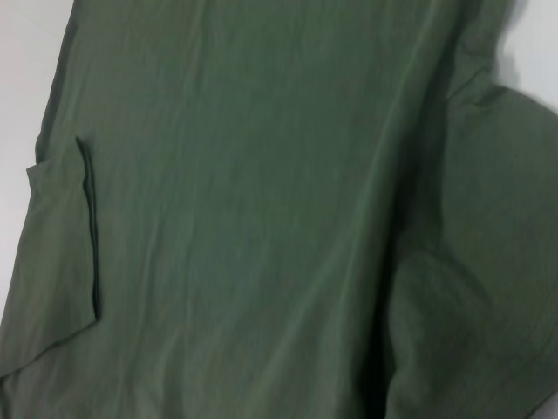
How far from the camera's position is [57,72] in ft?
1.880

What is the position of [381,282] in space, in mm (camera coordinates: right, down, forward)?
(45, 33, 245)

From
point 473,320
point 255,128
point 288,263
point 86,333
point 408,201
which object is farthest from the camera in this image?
point 86,333

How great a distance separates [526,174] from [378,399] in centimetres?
11.4

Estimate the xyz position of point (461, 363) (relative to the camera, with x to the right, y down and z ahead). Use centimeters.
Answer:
(7.1, 6.1, 21.2)

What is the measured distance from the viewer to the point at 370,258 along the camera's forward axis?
25.2cm

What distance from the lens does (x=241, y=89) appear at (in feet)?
1.160

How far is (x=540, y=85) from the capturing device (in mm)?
219

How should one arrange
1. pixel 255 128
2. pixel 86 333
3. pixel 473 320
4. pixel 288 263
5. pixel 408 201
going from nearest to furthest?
1. pixel 473 320
2. pixel 408 201
3. pixel 288 263
4. pixel 255 128
5. pixel 86 333

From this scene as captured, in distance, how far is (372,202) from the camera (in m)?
0.259

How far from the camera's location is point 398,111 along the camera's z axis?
10.28 inches

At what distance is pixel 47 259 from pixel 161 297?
18.2 centimetres

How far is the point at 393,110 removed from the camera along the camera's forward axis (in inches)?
10.37

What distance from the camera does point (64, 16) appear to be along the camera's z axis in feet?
2.035

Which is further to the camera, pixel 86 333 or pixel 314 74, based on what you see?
pixel 86 333

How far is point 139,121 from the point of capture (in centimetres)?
43.5

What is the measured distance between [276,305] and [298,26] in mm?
172

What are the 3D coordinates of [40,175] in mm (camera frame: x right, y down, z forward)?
(-240, -35, 525)

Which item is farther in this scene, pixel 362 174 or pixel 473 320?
pixel 362 174

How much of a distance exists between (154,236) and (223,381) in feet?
0.417

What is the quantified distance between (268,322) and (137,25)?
322 millimetres

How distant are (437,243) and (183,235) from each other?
18.6cm
